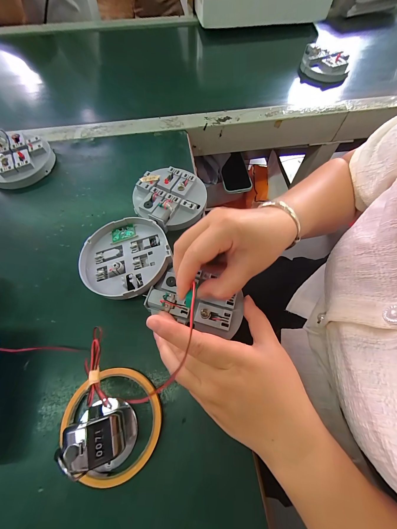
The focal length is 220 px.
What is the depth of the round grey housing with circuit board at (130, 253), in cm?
26.3
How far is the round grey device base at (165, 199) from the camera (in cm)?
30.8
